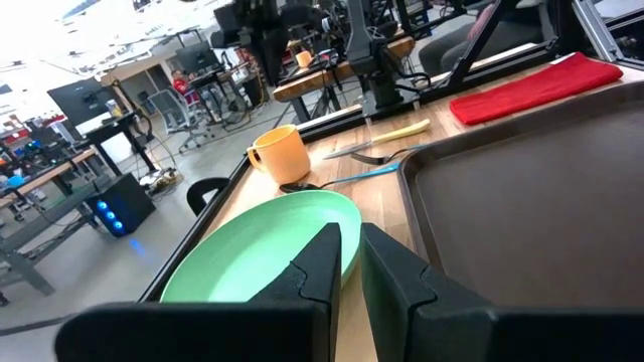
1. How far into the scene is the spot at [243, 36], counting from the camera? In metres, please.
Approximately 0.51 m.
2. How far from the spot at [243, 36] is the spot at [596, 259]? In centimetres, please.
approx 52 cm
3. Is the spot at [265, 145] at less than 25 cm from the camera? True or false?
False
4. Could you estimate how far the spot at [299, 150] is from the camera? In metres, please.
I'd say 0.59 m.
